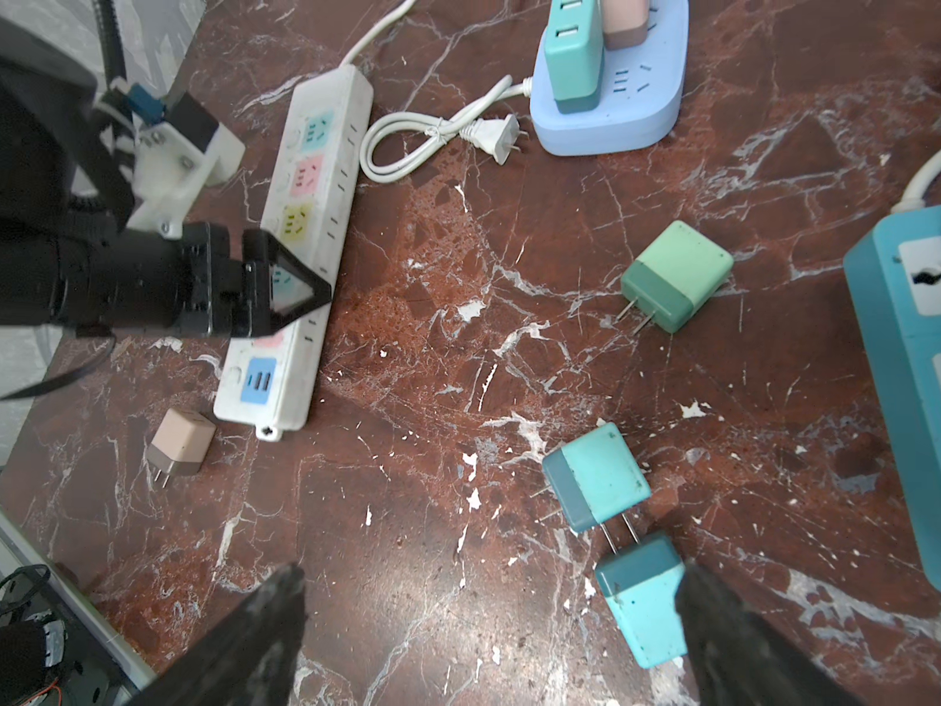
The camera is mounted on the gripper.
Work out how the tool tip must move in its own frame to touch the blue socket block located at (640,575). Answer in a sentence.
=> It's 8 centimetres right, 9 centimetres down and 7 centimetres forward.
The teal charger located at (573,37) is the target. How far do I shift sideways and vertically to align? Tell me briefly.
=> Approximately 5 centimetres right and 13 centimetres up.
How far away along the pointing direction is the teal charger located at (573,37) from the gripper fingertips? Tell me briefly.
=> Around 21 centimetres forward.
